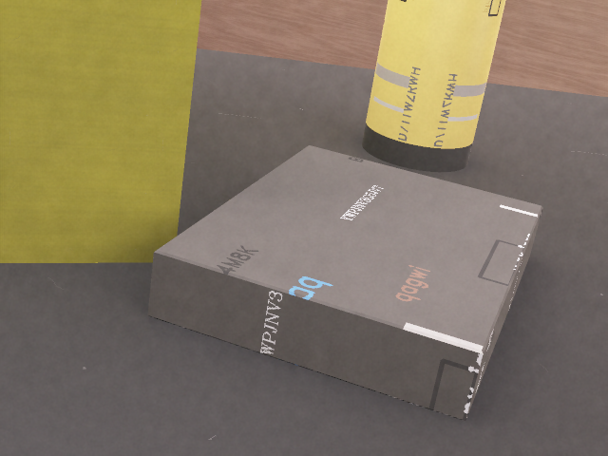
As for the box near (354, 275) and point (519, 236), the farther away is point (519, 236).
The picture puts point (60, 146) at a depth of three hundred fifty-two millimetres.
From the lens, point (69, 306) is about three hundred forty-one millimetres away.
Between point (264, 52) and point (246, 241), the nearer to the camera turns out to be point (246, 241).
